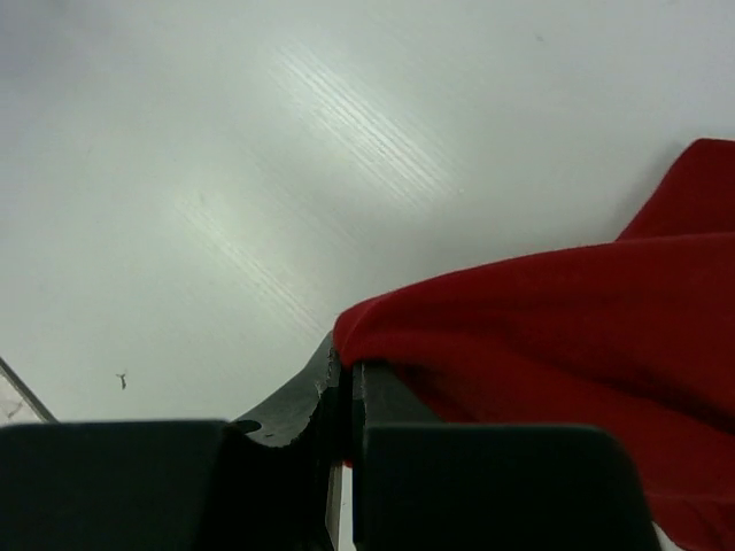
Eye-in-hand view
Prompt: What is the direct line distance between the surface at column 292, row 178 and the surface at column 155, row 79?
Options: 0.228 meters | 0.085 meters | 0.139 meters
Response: 0.139 meters

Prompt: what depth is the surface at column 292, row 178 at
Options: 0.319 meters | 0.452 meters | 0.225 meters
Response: 0.319 meters

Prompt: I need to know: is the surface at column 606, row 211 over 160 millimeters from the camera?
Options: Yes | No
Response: Yes

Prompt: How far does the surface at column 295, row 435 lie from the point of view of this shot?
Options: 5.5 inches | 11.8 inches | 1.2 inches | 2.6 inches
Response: 2.6 inches

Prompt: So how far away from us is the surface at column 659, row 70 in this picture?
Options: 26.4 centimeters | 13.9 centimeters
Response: 26.4 centimeters

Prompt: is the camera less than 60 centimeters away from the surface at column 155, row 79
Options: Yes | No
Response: Yes

